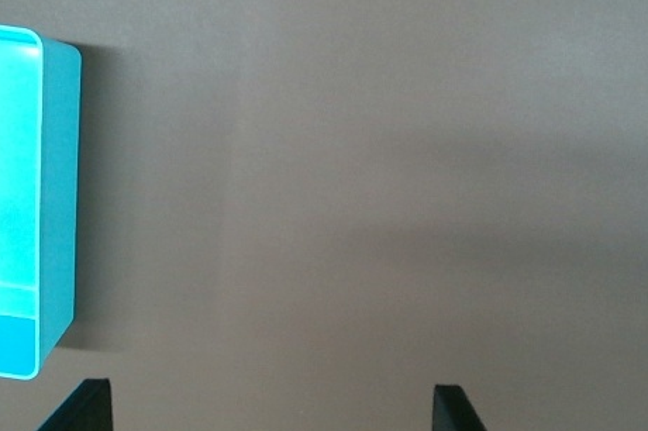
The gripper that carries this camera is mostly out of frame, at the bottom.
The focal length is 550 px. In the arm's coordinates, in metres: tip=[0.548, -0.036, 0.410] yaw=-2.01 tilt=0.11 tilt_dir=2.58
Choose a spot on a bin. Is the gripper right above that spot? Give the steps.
Bin: pixel (50, 203)
Going straight down, the gripper lands at: (302, 192)
Offset right in the picture ~ -0.232 m
Offset up in the picture ~ 0.005 m, after correcting for the viewing angle (in raw pixels, the point is below the landing spot)
Picture right, in the arm's axes = (cos(yaw), sin(yaw)) = (cos(-2.01), sin(-2.01)) = (-0.425, -0.905)
Picture up, in the arm's axes = (-sin(yaw), cos(yaw)) = (0.905, -0.425)
Move = offset right * picture right + offset up * picture up = -0.232 * (-0.425, -0.905) + 0.005 * (0.905, -0.425) = (0.103, 0.208) m
Goal = tip + move = (0.548, -0.036) + (0.103, 0.208) = (0.651, 0.172) m
Length of the move = sqrt(0.103**2 + 0.208**2) = 0.232 m
Lined up (within 0.02 m)? 0.232 >= 0.02, so no
